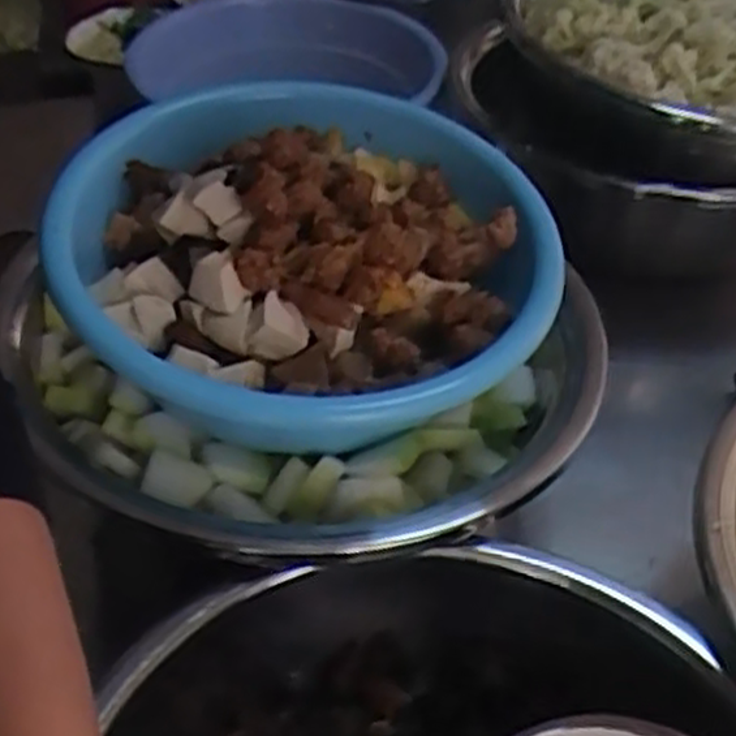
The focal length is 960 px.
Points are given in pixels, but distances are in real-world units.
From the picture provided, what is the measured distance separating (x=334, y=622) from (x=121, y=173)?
0.346m

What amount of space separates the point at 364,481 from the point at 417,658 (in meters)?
0.115

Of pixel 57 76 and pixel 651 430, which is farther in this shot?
pixel 57 76

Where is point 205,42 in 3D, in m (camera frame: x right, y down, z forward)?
(-0.176, -0.350, 1.035)

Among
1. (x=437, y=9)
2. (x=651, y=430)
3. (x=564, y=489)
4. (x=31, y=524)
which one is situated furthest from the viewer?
(x=437, y=9)

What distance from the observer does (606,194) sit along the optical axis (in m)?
0.874

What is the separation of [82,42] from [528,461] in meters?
0.783

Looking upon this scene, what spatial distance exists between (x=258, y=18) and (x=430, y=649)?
0.754 m

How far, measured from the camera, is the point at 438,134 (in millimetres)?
716

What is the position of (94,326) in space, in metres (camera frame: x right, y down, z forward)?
(-0.161, -0.025, 0.557)

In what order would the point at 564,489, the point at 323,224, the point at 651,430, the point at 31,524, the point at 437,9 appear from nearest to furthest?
1. the point at 31,524
2. the point at 323,224
3. the point at 564,489
4. the point at 651,430
5. the point at 437,9

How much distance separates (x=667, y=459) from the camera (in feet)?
2.626

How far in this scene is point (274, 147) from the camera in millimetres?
612

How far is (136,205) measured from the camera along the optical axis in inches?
26.38

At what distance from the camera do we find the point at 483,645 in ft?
1.913

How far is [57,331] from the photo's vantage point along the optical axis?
2.234 ft

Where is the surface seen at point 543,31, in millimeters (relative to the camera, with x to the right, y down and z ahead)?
(164, -316, 926)

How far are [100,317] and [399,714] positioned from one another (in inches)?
11.60

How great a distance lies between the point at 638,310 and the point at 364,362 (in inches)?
23.00

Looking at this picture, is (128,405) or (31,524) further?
(128,405)

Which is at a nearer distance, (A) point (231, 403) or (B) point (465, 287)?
(A) point (231, 403)

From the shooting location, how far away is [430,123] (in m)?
0.727

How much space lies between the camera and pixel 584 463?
819mm
